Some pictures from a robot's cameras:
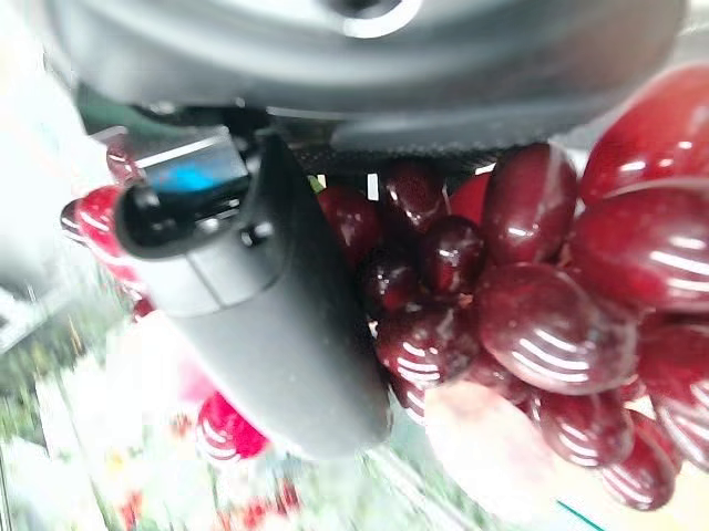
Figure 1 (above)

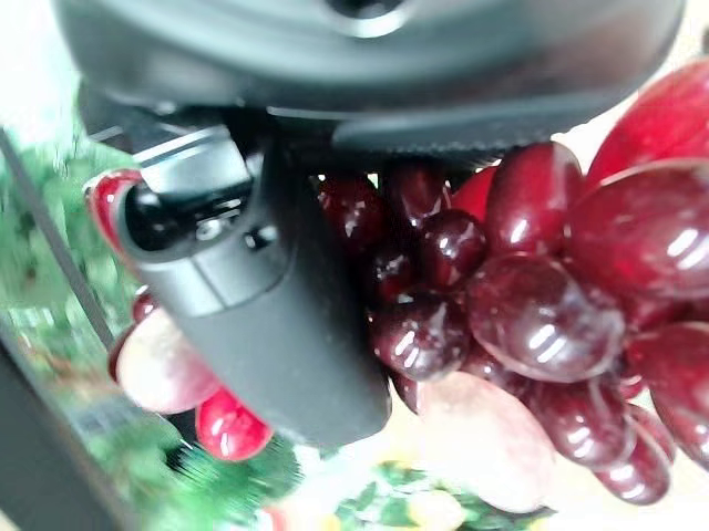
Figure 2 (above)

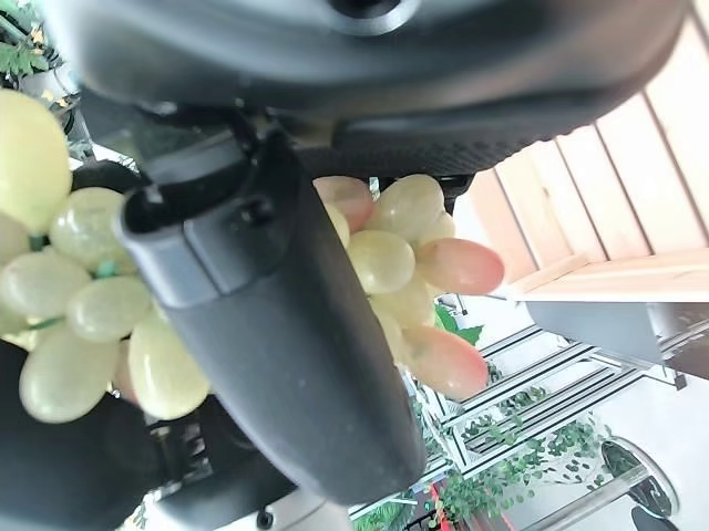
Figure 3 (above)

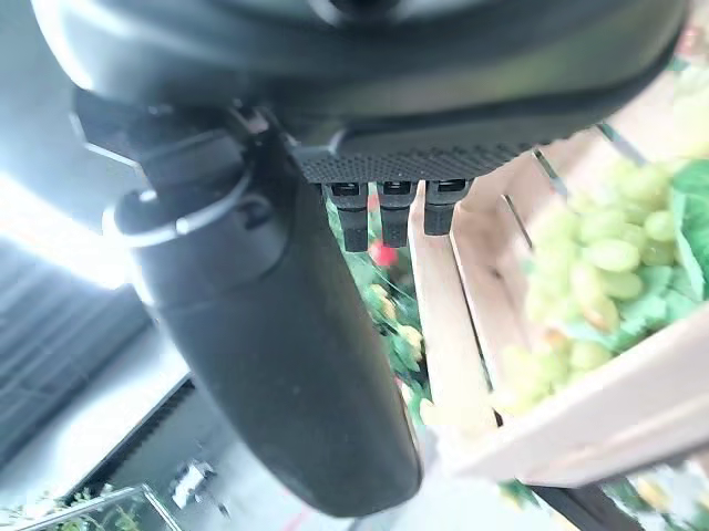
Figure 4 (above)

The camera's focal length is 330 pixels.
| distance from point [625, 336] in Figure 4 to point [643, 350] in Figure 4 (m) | 0.079 |
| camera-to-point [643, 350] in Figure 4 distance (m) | 0.120 |
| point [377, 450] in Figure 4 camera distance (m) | 0.083 |
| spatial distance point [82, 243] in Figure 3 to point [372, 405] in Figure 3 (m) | 0.087 |
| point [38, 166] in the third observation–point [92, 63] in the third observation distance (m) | 0.065 |
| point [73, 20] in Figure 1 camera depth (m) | 0.040 |
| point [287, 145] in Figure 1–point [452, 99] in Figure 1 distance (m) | 0.030 |
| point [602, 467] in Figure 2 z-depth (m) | 0.078 |
